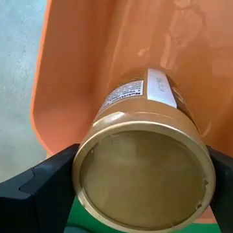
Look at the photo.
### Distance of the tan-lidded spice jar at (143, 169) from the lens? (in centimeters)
8.7 cm.

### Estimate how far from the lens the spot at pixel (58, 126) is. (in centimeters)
15.4 cm.

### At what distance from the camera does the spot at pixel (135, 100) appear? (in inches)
3.8 in.

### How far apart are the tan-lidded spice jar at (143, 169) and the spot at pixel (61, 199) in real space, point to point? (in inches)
1.3 in.

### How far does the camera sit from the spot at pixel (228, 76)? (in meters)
0.164 m.

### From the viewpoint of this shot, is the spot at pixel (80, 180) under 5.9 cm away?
Nope.

